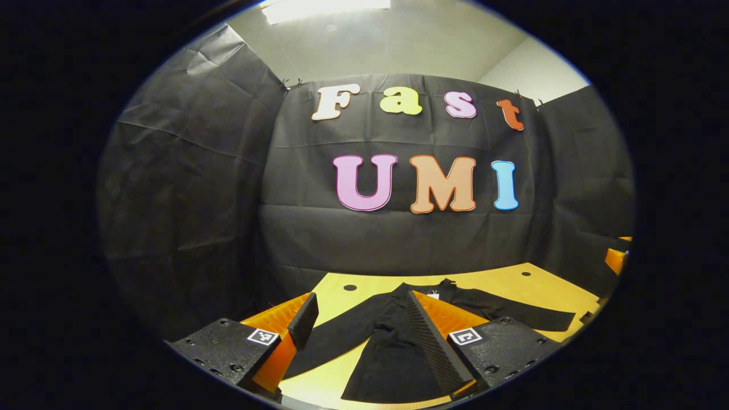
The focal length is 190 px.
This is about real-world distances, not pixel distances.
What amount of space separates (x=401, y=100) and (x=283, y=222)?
38.24 inches

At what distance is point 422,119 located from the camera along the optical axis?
0.784 meters

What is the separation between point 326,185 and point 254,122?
55.8 centimetres

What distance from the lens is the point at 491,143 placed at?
707mm

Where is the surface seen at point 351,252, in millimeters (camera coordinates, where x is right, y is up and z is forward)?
(-58, -238, 802)

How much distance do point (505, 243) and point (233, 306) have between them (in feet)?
4.098

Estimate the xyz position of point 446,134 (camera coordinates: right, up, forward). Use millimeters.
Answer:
(407, 408, 762)

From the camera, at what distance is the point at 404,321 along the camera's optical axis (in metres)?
0.386

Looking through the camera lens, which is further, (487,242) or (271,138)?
(271,138)

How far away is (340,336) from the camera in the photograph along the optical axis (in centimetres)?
33.6

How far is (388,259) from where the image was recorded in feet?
2.576

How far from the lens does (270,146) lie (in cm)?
91.2

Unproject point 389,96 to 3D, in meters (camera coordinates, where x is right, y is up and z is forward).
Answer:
(0.139, 0.699, 0.821)

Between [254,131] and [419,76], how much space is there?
104.3 cm

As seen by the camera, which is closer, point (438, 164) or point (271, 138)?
point (438, 164)

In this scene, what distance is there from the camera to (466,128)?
0.742 metres

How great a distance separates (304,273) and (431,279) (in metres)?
0.612

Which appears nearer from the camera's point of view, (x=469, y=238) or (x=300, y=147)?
(x=469, y=238)

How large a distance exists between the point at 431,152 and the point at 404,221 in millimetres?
389

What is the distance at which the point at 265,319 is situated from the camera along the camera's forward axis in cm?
7.8

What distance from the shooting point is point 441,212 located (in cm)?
74.7
